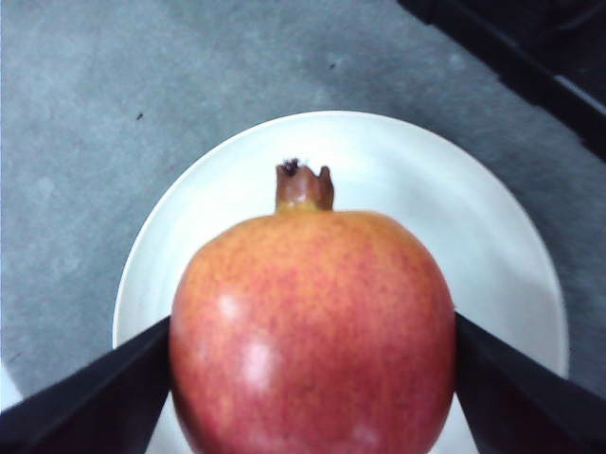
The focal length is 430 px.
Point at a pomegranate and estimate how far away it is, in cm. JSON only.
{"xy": [312, 321], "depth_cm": 8.3}
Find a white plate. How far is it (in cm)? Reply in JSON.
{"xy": [396, 169], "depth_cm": 21.1}
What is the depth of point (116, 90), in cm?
26.9
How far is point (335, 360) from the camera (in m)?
0.08
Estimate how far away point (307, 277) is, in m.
0.09
